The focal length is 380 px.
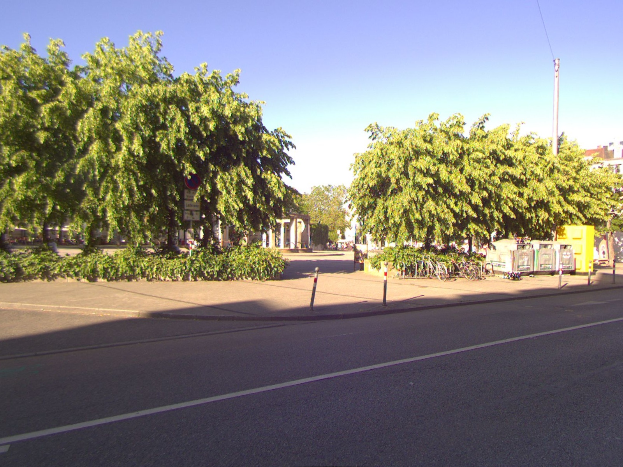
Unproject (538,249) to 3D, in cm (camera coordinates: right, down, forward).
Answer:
(1054, 70, 1721)

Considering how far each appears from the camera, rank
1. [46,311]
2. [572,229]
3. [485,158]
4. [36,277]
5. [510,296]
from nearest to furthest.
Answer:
[46,311]
[510,296]
[36,277]
[485,158]
[572,229]

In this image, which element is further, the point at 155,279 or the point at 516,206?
the point at 516,206

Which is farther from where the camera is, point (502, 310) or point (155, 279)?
point (155, 279)

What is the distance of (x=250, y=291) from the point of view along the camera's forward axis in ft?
35.7

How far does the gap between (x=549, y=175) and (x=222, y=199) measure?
16.2 meters

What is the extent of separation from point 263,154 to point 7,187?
807cm

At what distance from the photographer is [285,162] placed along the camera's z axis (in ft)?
49.9

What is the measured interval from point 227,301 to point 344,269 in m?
9.28

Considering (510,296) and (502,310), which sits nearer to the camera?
(502,310)

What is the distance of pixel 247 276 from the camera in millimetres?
14320

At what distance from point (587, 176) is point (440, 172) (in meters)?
10.8

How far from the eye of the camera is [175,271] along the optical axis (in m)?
13.5

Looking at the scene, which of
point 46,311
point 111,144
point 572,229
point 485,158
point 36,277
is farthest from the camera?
point 572,229

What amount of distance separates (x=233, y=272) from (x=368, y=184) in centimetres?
682

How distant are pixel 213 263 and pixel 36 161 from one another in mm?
5971

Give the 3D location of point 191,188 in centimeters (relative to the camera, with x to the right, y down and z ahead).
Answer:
(-420, -151, 1376)

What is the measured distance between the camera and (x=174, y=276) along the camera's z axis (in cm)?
1371

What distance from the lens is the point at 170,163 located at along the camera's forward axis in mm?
13151

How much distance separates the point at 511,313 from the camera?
8027mm

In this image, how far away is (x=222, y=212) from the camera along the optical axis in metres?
14.2

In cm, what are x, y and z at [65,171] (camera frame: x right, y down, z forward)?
(-785, -192, 1274)

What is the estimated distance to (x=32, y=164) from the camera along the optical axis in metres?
11.9
